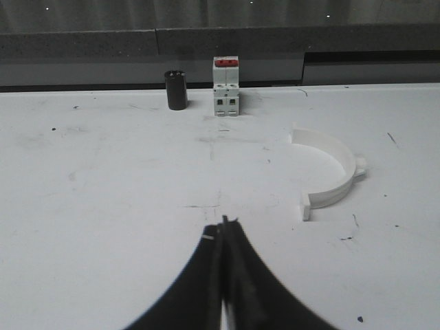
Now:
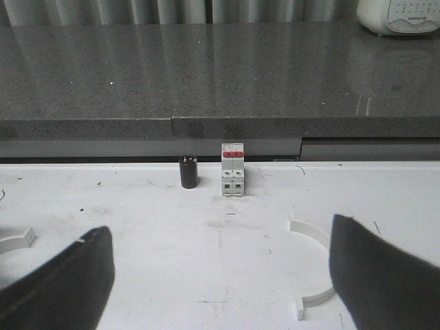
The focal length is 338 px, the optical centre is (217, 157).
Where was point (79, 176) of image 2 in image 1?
[53, 101]
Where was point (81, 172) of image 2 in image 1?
[56, 97]
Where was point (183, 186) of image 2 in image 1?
[171, 108]
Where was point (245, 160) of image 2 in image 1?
[240, 86]
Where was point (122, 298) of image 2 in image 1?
[94, 205]
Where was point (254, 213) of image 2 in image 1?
[251, 129]
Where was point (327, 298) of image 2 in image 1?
[338, 200]
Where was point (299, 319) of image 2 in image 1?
[305, 220]
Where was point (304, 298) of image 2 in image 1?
[310, 196]
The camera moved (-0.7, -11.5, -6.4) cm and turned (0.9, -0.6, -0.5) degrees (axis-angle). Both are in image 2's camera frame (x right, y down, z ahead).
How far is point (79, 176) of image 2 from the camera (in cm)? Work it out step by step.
Match in image 1: (53, 101)
Lens distortion: small
Without the rotation = (53, 101) rotated by (-0.9, 0.6, 0.5) degrees = (58, 105)
Disparity in y = 105 - 176 = -71 px
Pixels from centre = 105 - 157 = -52 px
Depth = (focal length · move down - pixels from centre · move ahead) / disparity = (338 · (-11.5) - (-52) · (-6.4)) / (-71) = (-3887 - 332.8) / (-71) = -4219.8 / (-71) = 59.4 cm
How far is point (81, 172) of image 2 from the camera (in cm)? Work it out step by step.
Match in image 1: (56, 97)
Lens distortion: small
Without the rotation = (56, 97) rotated by (-0.9, 0.6, 0.5) degrees = (61, 101)
Disparity in y = 101 - 172 = -71 px
Pixels from centre = 101 - 157 = -56 px
Depth = (focal length · move down - pixels from centre · move ahead) / disparity = (338 · (-11.5) - (-56) · (-6.4)) / (-71) = (-3887 - 358.4) / (-71) = -4245.4 / (-71) = 59.8 cm
